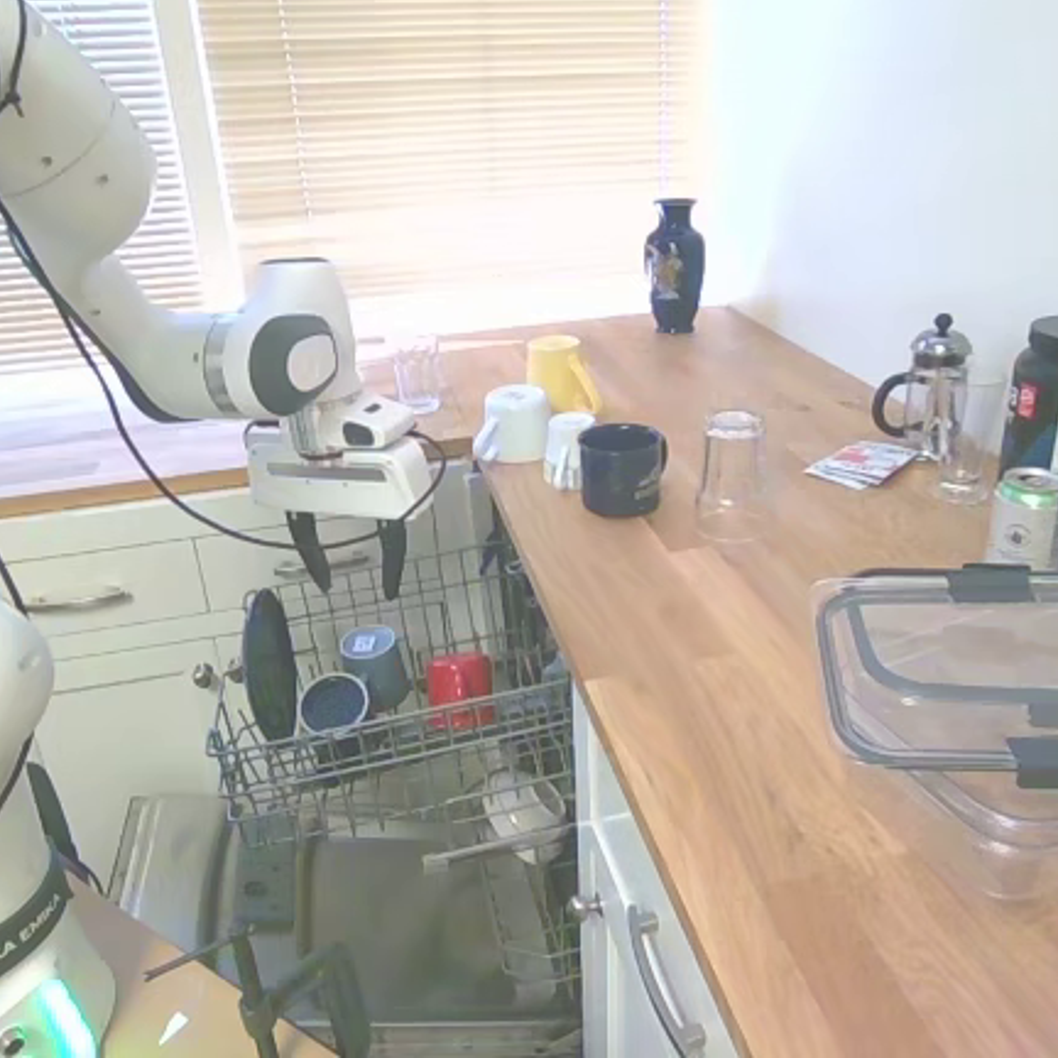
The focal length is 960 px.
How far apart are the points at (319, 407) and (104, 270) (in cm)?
22.2
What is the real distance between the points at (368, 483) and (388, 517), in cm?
4.1
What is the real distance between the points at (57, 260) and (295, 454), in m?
0.321
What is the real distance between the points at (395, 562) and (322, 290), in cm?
28.4
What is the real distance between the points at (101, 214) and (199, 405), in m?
0.224
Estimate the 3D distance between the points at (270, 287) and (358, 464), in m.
0.189
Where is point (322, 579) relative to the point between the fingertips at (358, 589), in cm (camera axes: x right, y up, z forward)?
-4.0, 1.0, 0.6
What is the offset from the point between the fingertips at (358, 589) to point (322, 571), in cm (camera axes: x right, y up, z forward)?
-4.0, 1.8, 0.6
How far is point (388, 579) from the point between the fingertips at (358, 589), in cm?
5.4
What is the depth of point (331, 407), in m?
0.909
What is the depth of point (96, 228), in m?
0.648
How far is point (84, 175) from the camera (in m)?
0.617
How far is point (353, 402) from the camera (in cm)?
92.5
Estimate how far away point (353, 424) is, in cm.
90.1
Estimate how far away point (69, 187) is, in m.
0.617
